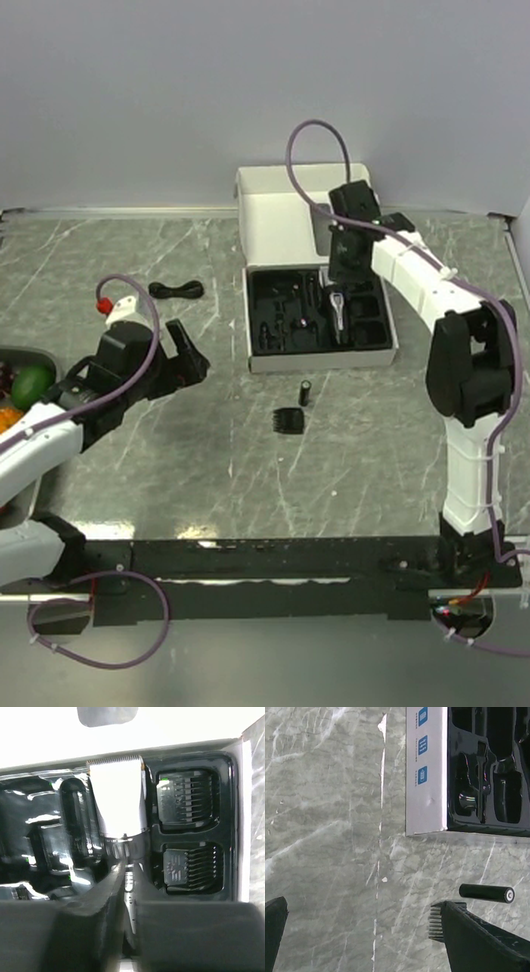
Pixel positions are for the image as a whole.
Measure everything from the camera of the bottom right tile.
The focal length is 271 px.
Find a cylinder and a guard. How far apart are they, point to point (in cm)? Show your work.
Cylinder: pixel (486, 893), depth ≈ 30.8 cm
Guard: pixel (434, 920), depth ≈ 32.5 cm
Difference across the image ≈ 6.6 cm
Depth difference = 32.5 - 30.8 = 1.7 cm
Total distance = √(difference across the image² + depth difference²) = √(6.6² + 1.7²) = 6.8 cm
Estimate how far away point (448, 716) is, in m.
0.244
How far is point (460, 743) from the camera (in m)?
0.263
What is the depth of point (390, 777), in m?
0.288
